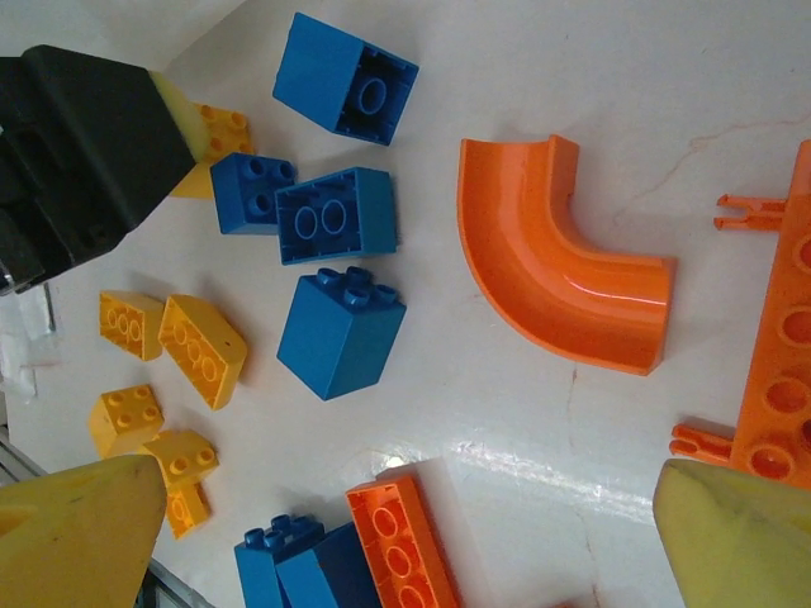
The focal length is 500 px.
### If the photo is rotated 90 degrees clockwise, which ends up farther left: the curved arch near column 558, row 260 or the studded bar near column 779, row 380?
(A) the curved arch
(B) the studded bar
B

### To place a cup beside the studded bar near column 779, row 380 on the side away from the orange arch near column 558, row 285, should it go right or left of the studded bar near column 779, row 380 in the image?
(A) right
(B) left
A

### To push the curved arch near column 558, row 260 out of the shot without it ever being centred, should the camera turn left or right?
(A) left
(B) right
A

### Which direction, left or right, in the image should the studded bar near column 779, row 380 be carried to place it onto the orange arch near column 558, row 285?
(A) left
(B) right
A

